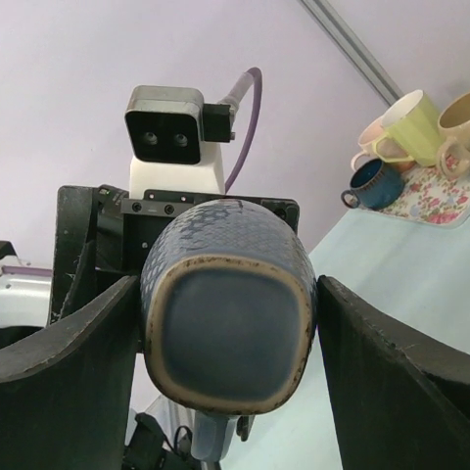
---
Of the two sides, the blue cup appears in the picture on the right.
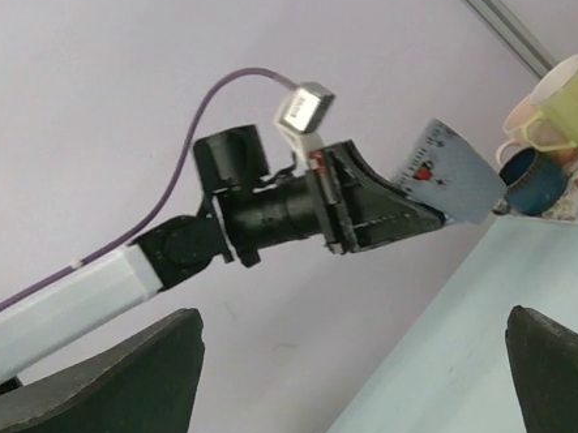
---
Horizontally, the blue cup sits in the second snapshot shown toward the right.
